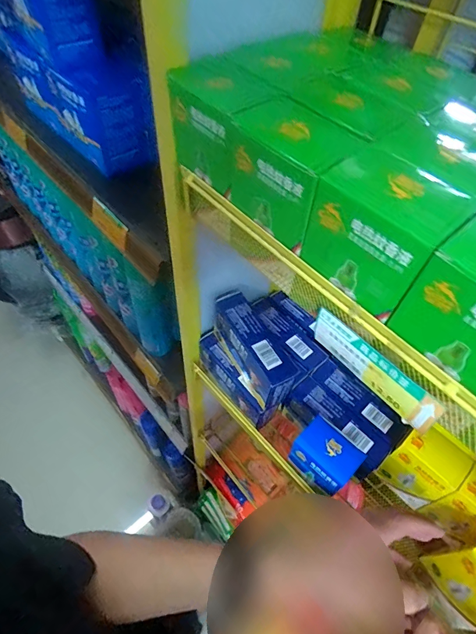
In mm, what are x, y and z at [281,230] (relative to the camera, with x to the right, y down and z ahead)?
(28, -55, 236)

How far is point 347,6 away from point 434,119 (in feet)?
0.544

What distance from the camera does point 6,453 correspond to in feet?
4.419

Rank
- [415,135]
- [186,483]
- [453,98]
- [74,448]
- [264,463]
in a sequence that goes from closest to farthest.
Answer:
[415,135] → [453,98] → [264,463] → [186,483] → [74,448]

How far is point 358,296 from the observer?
21.3 cm

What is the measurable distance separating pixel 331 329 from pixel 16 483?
62.78 inches

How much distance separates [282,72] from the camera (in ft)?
0.797

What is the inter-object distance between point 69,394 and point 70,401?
0.038 metres

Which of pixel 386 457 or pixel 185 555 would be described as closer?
pixel 185 555

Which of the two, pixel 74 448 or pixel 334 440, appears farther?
pixel 74 448

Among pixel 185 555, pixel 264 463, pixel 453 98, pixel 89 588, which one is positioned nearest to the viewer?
pixel 453 98

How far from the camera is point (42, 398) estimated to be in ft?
4.389

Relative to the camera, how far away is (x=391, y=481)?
0.464 metres

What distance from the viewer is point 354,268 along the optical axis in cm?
20.6

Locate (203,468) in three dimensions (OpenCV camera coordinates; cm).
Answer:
(-9.6, 42.8, 105.1)

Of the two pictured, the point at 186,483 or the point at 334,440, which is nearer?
the point at 334,440

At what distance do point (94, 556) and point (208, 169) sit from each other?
1.188 ft

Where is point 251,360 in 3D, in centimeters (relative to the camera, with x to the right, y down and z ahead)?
(1.6, 5.2, 44.5)

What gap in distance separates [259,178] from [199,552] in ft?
1.219

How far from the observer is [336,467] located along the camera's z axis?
0.399 meters

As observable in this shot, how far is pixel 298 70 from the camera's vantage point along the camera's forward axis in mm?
245

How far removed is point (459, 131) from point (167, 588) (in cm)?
45.2

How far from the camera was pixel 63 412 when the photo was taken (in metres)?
1.420
